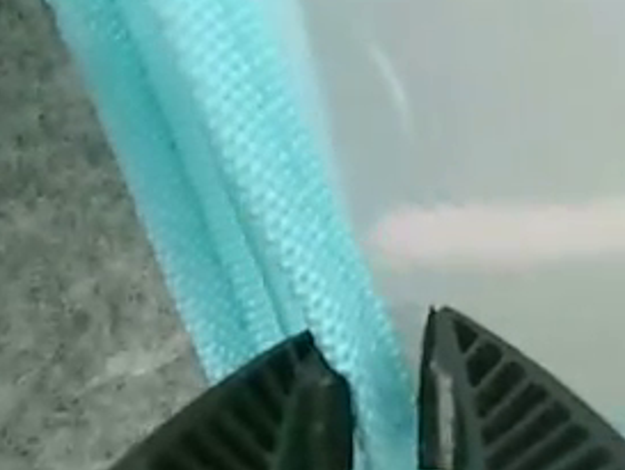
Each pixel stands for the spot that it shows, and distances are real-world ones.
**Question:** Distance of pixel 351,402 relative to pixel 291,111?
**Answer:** Roughly 35 millimetres

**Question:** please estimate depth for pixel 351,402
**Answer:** Roughly 121 millimetres

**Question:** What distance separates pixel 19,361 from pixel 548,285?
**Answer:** Roughly 97 millimetres

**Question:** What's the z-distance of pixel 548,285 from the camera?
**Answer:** Roughly 178 millimetres

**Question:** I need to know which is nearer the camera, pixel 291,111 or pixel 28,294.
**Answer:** Pixel 291,111

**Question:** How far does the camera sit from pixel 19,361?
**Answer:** Roughly 201 millimetres

